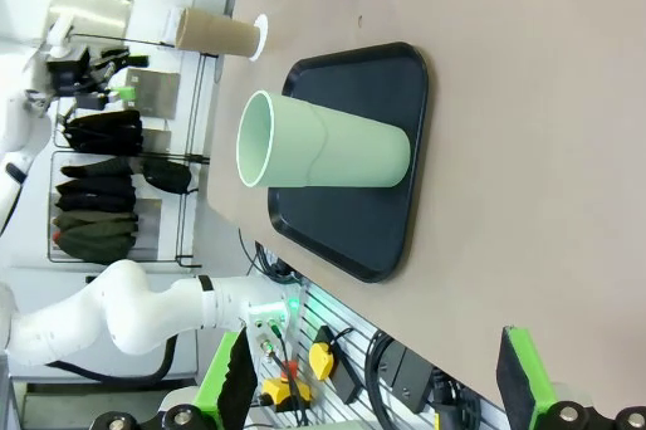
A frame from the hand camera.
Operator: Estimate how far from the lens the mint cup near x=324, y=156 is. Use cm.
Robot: 40 cm
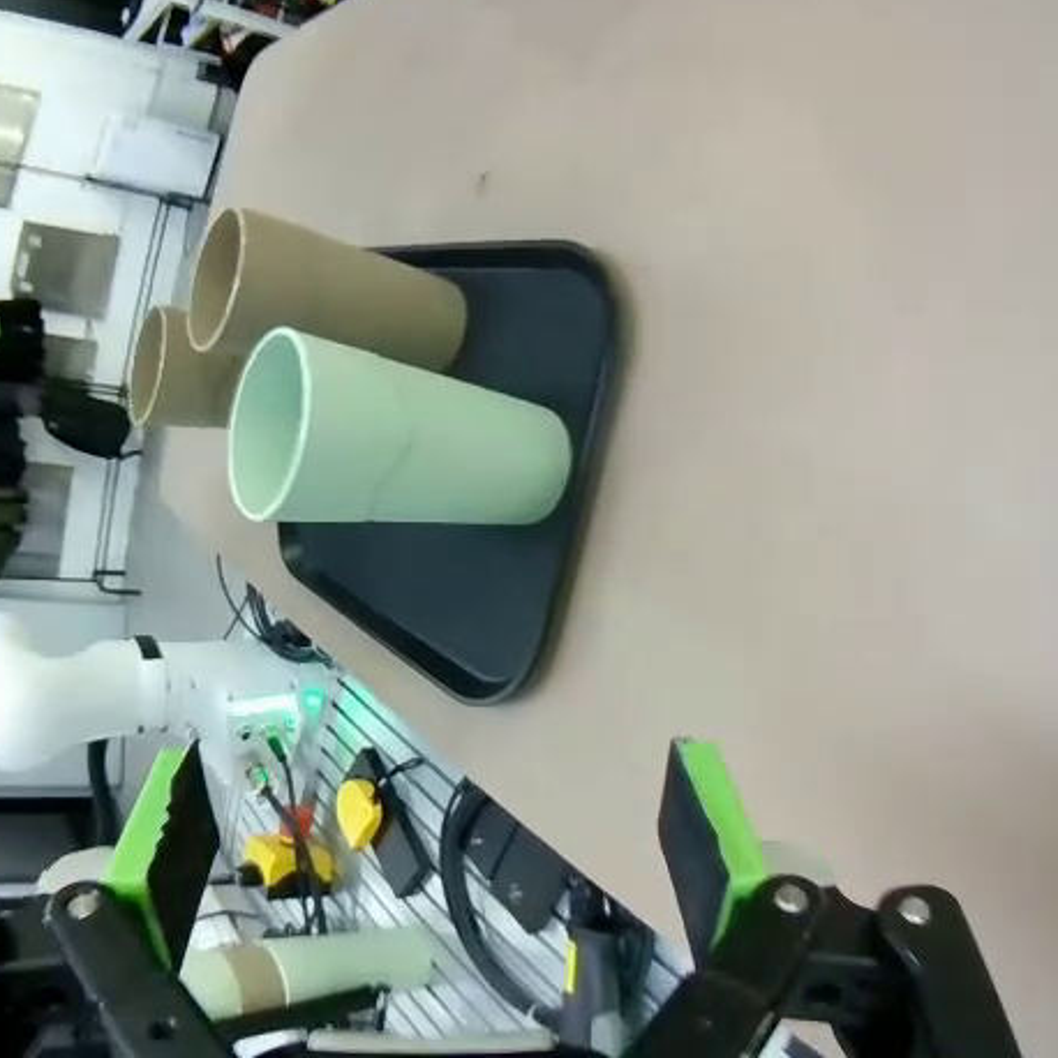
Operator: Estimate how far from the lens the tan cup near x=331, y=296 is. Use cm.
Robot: 46 cm
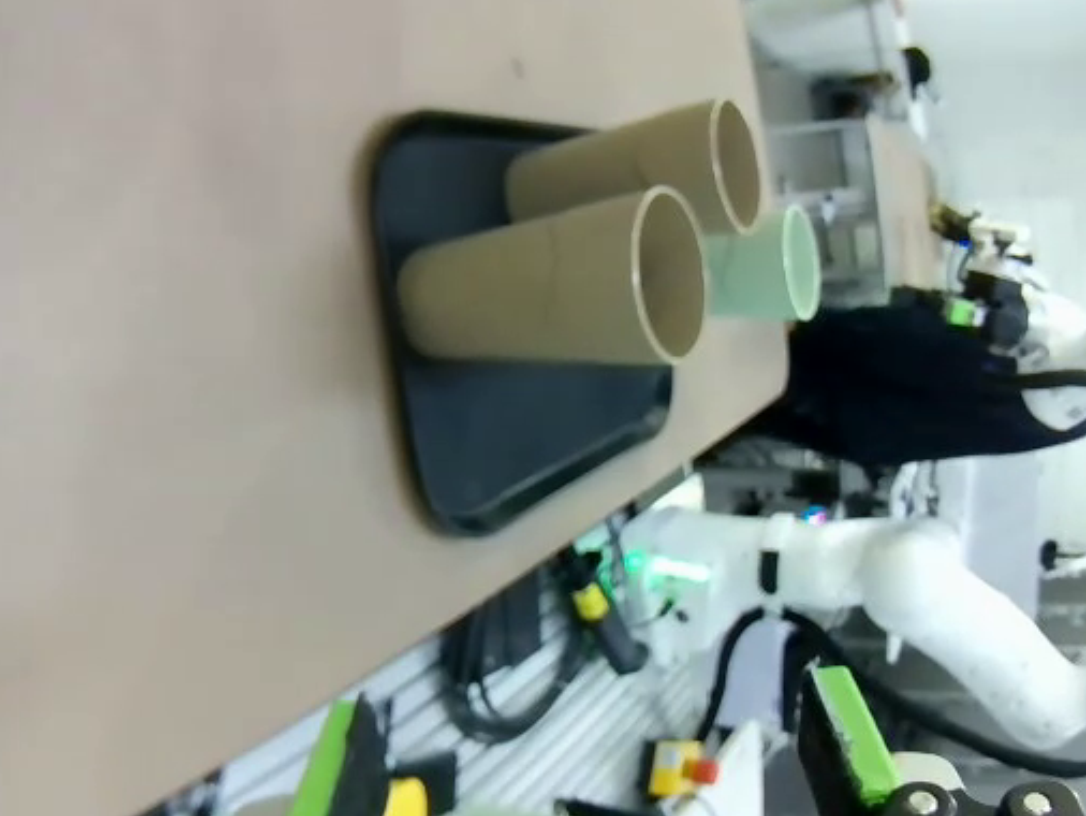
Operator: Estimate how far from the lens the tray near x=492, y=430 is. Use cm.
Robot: 51 cm
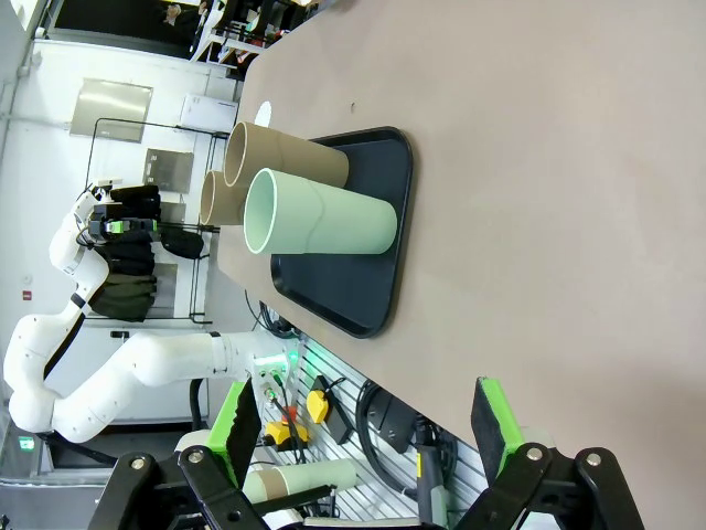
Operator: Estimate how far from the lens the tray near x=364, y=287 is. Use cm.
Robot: 51 cm
